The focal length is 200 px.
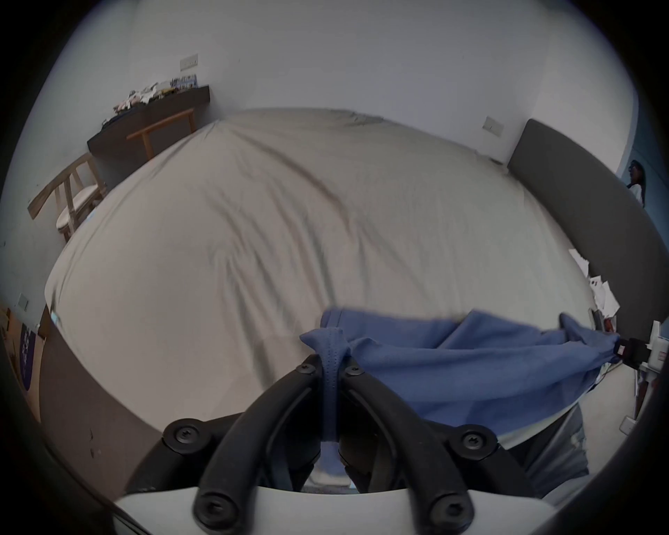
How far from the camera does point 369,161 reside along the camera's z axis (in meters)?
0.482

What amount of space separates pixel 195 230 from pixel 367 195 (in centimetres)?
31.1

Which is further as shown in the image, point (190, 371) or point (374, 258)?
point (374, 258)

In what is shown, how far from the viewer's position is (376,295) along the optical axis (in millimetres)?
228

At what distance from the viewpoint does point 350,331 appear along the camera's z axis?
199mm

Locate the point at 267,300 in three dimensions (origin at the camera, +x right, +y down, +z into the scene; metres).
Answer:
(-0.074, 0.035, 0.207)

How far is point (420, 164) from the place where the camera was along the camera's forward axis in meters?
0.540

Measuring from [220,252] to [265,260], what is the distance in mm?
68

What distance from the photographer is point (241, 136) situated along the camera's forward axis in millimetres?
547

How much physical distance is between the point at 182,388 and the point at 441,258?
375 millimetres

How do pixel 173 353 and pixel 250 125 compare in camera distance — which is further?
pixel 250 125

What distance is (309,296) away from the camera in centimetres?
21.8

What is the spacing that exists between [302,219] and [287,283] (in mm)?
116

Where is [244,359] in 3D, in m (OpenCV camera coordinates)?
(-0.087, 0.087, 0.165)

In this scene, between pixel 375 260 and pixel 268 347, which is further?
pixel 375 260

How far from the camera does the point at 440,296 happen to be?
23.8 centimetres

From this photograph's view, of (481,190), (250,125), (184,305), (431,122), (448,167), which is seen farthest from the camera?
(431,122)

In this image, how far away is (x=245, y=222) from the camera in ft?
0.919

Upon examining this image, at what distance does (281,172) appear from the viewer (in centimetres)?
38.7

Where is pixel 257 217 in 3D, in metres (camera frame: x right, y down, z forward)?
(-0.121, -0.080, 0.288)

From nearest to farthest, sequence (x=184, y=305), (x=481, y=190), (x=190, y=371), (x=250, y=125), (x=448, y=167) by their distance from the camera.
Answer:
(x=190, y=371) → (x=184, y=305) → (x=481, y=190) → (x=448, y=167) → (x=250, y=125)

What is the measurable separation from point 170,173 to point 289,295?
20.24 inches

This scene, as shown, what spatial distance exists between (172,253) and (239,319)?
0.162 meters
